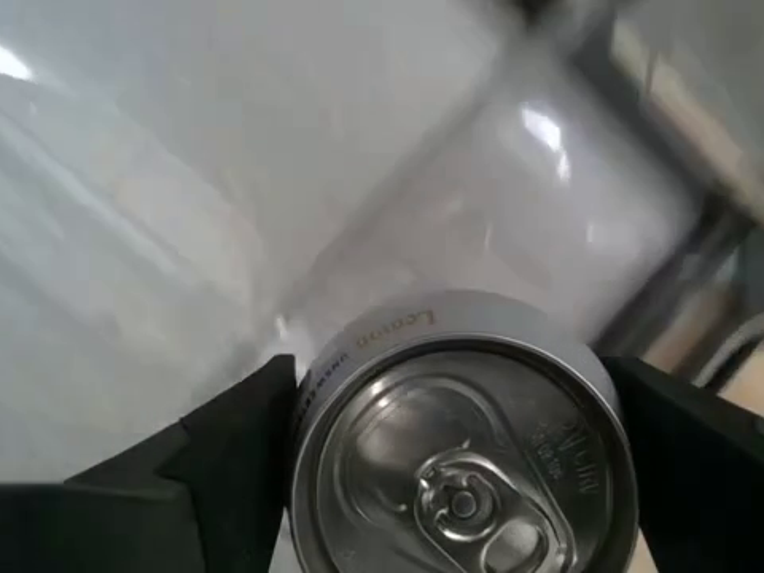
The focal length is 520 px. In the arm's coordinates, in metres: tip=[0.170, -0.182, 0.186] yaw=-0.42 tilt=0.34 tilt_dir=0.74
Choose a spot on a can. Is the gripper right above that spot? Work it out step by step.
Can: at (463, 475)
Where the gripper would land: (450, 377)
Gap right in the image ≈ -0.004 m
Gap up in the image ≈ -0.011 m
Image right, in the arm's axes = (cos(yaw), sin(yaw)) = (cos(-0.42), sin(-0.42)) = (0.913, -0.408)
Image up, in the arm's axes = (-sin(yaw), cos(yaw)) = (0.408, 0.913)
Move = gap right × image right + gap up × image up = -0.004 × (0.913, -0.408) + (-0.011) × (0.408, 0.913) = (-0.008, -0.008) m
Target = tip + move = (0.170, -0.182) + (-0.008, -0.008) = (0.162, -0.190) m
Length of the move = √((-0.008)² + (-0.008)²) = 0.011 m
Lined up (within 0.02 m)? 0.011 < 0.02, so yes
